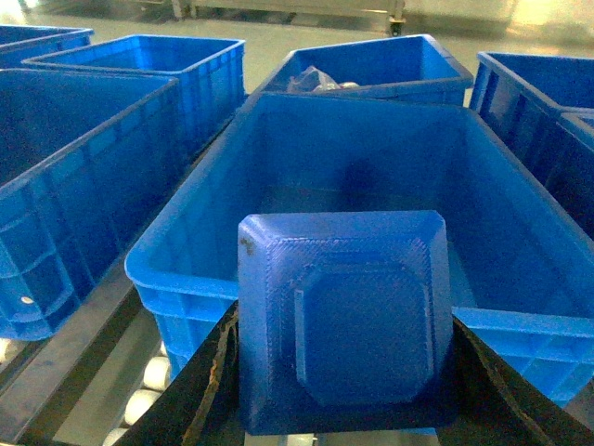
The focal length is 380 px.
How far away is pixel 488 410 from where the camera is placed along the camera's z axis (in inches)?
2.64

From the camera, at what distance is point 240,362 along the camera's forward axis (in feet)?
0.243

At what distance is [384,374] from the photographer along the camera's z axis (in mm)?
72

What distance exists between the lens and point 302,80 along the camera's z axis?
80.7 cm

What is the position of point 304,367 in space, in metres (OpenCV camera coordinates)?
(0.000, 0.026, 0.071)

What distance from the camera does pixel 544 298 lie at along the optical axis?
11.97 inches

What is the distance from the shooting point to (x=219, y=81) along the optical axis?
0.840 metres

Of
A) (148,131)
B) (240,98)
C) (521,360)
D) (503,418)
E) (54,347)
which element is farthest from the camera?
(240,98)

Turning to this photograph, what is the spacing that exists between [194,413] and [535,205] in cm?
35.6

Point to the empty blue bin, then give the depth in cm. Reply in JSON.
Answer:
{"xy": [187, 242], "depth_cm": 30.2}

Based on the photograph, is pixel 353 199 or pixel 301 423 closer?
pixel 301 423

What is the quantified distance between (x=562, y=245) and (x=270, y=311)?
0.301 metres

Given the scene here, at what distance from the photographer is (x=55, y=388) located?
1.036 ft

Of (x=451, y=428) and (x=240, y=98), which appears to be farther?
(x=240, y=98)

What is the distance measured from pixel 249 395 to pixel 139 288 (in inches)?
7.27

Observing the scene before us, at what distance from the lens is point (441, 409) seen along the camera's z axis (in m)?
0.075

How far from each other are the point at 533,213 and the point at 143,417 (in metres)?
0.363

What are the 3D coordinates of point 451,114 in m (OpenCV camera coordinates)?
(0.216, -0.173, 0.552)
